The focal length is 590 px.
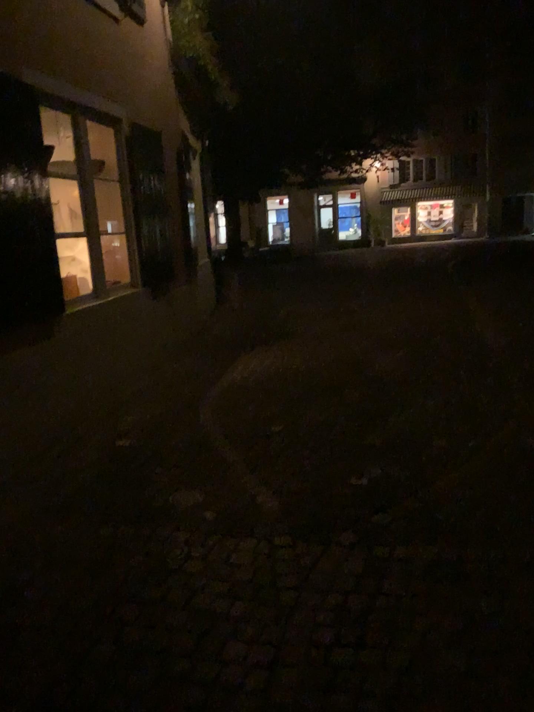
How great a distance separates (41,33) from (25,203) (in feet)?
3.99

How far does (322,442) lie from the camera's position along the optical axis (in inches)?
149

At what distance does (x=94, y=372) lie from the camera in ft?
14.9

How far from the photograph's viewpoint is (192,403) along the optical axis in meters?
4.64

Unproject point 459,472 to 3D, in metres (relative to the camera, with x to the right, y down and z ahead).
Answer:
(1.04, 0.67, 3.19)

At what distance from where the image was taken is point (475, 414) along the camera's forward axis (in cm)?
403

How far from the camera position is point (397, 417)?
4086mm

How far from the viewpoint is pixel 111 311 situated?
484 centimetres

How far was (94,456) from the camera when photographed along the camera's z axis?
12.2ft

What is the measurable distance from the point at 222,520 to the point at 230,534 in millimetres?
141

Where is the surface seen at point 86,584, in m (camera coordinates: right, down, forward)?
(-0.74, 0.97, 2.45)

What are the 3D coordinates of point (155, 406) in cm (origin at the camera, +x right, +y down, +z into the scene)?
(-85, 45, 457)

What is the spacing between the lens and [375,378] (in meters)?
4.96

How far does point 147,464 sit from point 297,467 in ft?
2.96

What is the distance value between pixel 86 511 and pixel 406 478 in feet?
5.52

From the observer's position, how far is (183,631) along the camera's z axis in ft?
7.10
